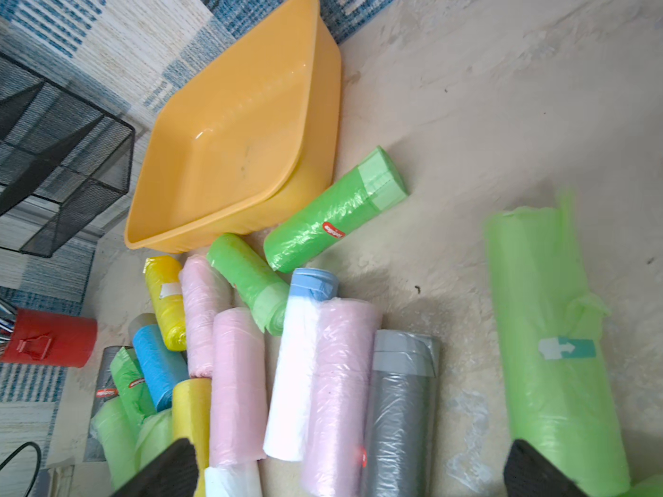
Q: Left/right offset of the orange-yellow storage box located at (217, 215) with respect to the end effector (centimeters)? Round it. Answer in JSON. Positive means right.
A: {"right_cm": -14}
Q: Along the line the hand is pointing, how far ahead of the fingertips does the orange-yellow storage box lie (centimeters)? Round it. Answer in JSON.
A: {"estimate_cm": 26}
